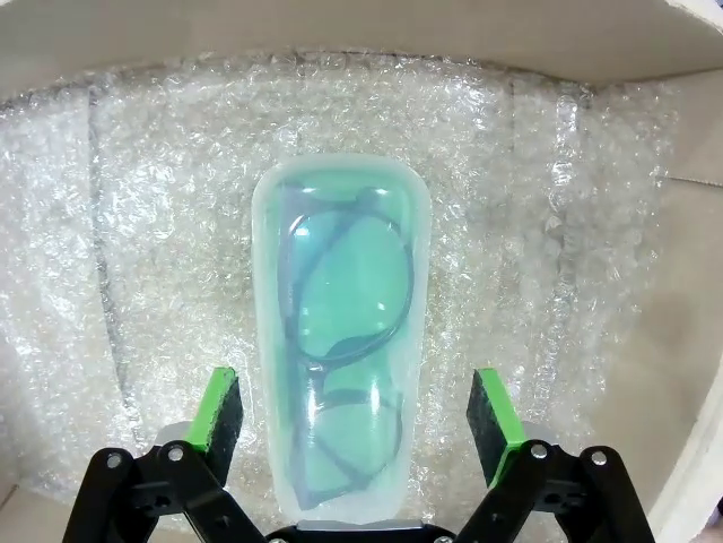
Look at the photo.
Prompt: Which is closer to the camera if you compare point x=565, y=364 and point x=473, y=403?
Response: point x=473, y=403

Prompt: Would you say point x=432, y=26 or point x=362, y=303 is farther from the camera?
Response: point x=362, y=303

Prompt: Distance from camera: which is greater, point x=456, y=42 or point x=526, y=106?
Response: point x=526, y=106

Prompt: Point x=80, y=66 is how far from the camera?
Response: about 11.7 cm

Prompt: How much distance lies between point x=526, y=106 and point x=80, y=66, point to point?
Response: about 18.3 cm

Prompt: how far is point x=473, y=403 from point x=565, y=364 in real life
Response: about 6.8 cm

